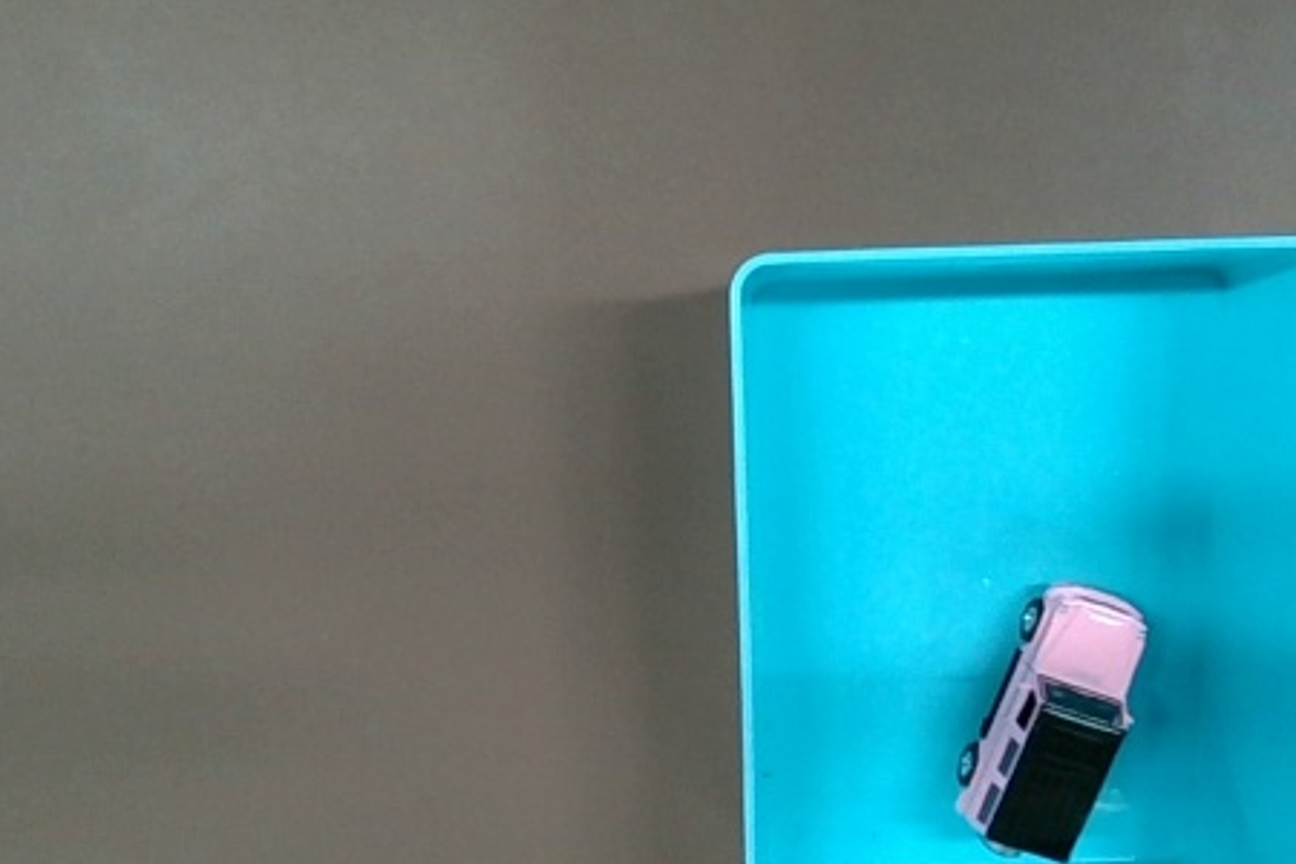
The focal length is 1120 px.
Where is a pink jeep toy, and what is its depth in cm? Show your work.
Position in the image: (1038, 761)
Opposite edges: (997, 849), (1109, 593)
Apparent size = sqrt((1109 - 997)^2 + (849 - 593)^2) = 279 px
Real size ≈ 13.1 cm
Depth = focal length * real size / apparent size = 1120 * 13.1 / 279 = 52.6 cm
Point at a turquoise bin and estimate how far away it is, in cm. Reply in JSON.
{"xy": [974, 427], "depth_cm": 52.9}
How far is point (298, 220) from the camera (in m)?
0.512
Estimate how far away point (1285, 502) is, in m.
0.471
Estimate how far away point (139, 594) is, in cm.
54.9
